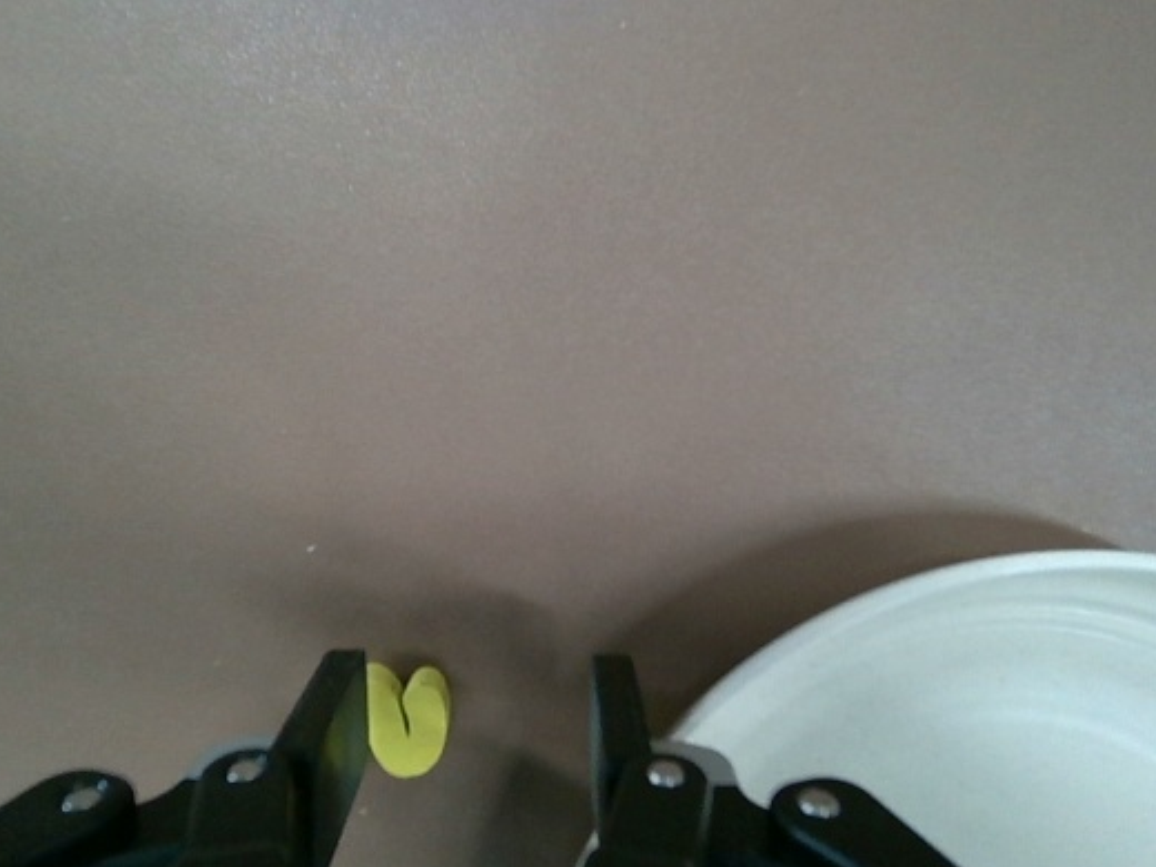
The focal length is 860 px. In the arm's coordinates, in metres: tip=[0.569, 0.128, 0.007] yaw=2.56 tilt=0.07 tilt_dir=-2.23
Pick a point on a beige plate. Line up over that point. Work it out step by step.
Beige plate: pixel (979, 725)
Where the gripper would land: (485, 681)
Error right in the picture ≈ 0.100 m
Error up in the picture ≈ -0.008 m
Picture right, in the arm's axes = (cos(yaw), sin(yaw)) = (cos(2.56), sin(2.56)) = (-0.836, 0.549)
Picture up, in the arm's axes = (-sin(yaw), cos(yaw)) = (-0.549, -0.836)
Move = error right × picture right + error up × picture up = 0.100 × (-0.836, 0.549) + (-0.008) × (-0.549, -0.836) = (-0.079, 0.062) m
New position = tip + move = (0.569, 0.128) + (-0.079, 0.062) = (0.490, 0.190) m
Distance to move = √((-0.079)² + 0.062²) = 0.100 m
Lined up before moving (within 0.02 m)? 0.100 ≥ 0.02, so no
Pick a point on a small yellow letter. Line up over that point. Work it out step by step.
Small yellow letter: pixel (405, 719)
Where the gripper would land: (485, 681)
Error right in the picture ≈ -0.016 m
Error up in the picture ≈ -0.005 m
Picture right, in the arm's axes = (cos(yaw), sin(yaw)) = (cos(2.56), sin(2.56)) = (-0.836, 0.549)
Picture up, in the arm's axes = (-sin(yaw), cos(yaw)) = (-0.549, -0.836)
Move = error right × picture right + error up × picture up = -0.016 × (-0.836, 0.549) + (-0.005) × (-0.549, -0.836) = (0.016, -0.005) m
New position = tip + move = (0.569, 0.128) + (0.016, -0.005) = (0.585, 0.123) m
Distance to move = √(0.016² + (-0.005)²) = 0.017 m
Lined up before moving (within 0.02 m)? 0.017 < 0.02, so yes
